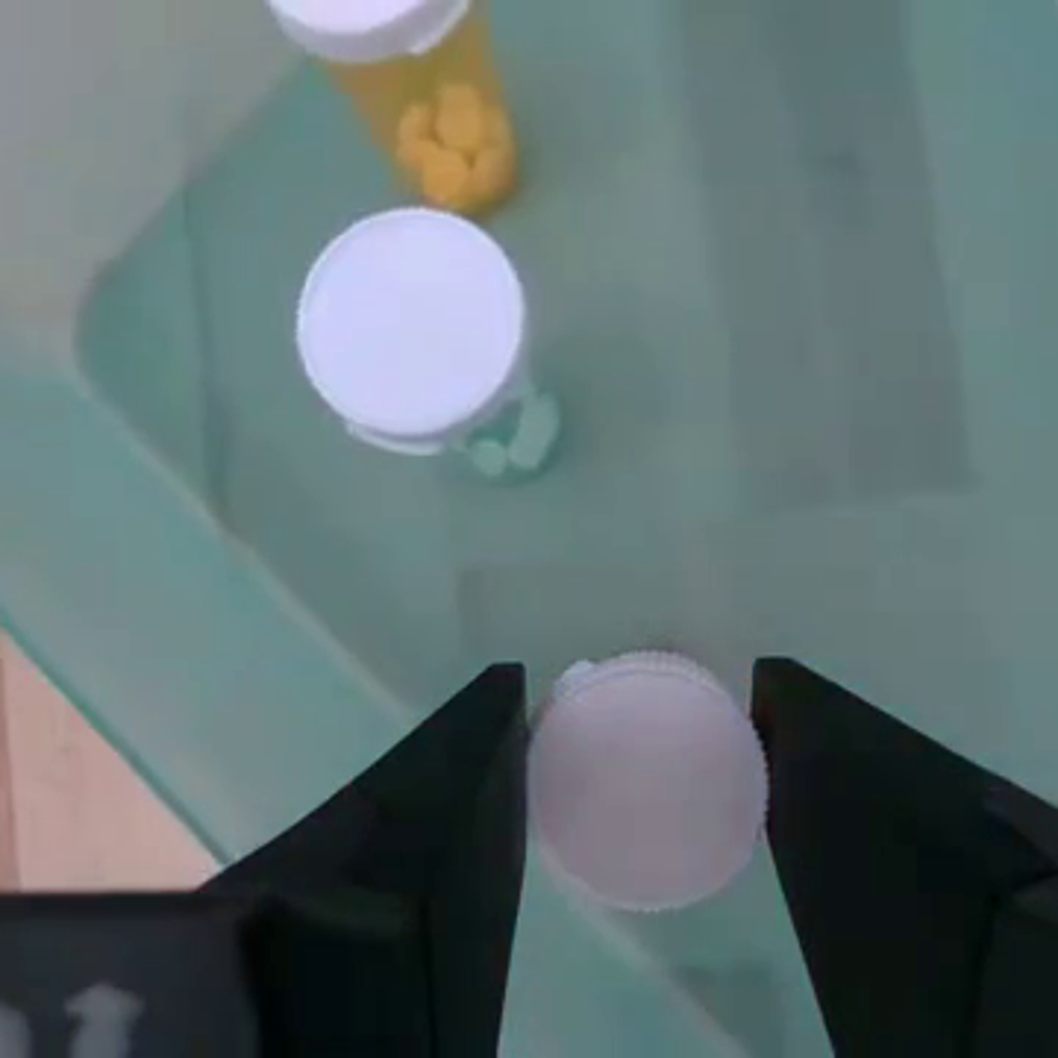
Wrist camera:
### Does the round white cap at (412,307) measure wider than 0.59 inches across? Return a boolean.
true

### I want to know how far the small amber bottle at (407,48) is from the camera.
4.5 inches

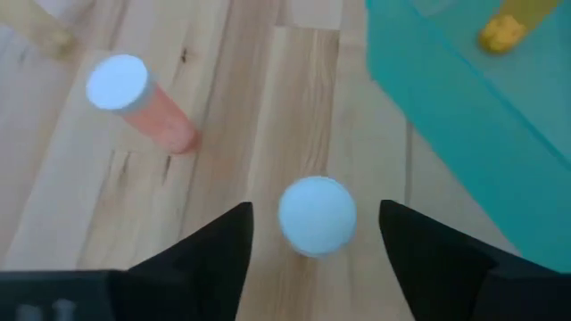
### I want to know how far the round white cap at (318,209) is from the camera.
3.8 inches

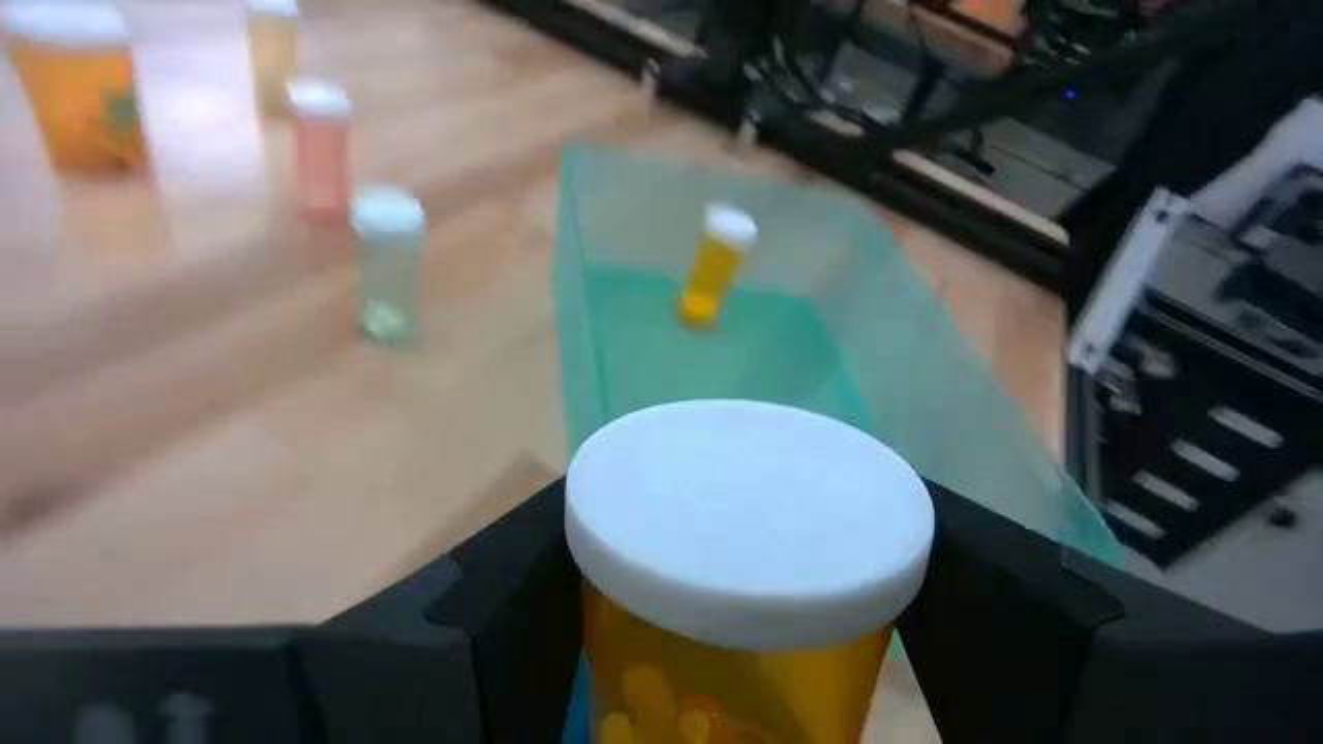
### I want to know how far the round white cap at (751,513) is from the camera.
3.0 inches

